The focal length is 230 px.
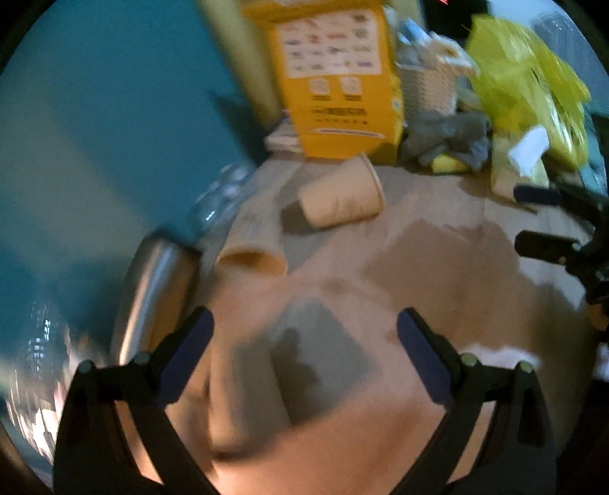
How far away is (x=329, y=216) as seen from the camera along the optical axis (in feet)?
0.79

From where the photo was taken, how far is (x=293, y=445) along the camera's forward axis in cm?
15.2

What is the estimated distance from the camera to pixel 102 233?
0.674 feet

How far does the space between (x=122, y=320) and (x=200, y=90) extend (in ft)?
1.02

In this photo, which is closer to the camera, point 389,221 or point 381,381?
point 381,381

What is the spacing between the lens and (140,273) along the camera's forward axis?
0.21 meters

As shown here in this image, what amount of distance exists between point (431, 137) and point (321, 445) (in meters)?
0.36

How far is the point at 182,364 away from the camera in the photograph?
0.07 meters

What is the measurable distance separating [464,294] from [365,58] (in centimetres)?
26.7

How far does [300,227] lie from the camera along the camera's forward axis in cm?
28.4

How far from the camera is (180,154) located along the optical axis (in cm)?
26.5

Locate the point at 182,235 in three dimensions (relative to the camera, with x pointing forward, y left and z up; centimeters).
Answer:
(30.7, 17.6, 1.7)

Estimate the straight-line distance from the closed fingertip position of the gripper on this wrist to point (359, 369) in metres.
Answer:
0.10

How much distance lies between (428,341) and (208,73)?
38.5 centimetres

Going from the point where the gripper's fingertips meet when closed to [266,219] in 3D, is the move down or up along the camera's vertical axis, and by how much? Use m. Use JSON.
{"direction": "up", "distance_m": 0.063}

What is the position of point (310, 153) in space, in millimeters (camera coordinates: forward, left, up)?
(349, -11, 148)

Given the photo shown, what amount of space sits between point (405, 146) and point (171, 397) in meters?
0.34

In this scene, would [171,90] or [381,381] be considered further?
[171,90]

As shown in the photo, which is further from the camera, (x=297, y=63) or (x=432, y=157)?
(x=432, y=157)

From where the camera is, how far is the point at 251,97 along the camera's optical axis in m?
0.33

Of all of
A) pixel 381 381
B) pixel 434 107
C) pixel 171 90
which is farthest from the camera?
pixel 434 107

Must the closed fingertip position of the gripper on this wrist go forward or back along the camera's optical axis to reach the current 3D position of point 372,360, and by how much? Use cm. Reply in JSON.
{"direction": "forward", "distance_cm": 5.2}

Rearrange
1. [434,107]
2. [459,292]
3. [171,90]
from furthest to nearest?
[434,107] → [171,90] → [459,292]

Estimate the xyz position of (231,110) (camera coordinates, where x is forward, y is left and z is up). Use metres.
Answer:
(0.313, 0.114, 0.216)

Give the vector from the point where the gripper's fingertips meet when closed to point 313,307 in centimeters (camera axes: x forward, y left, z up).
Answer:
(9.4, -1.0, -2.4)

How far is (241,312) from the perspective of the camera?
0.787ft

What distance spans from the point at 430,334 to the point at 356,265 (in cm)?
15.5
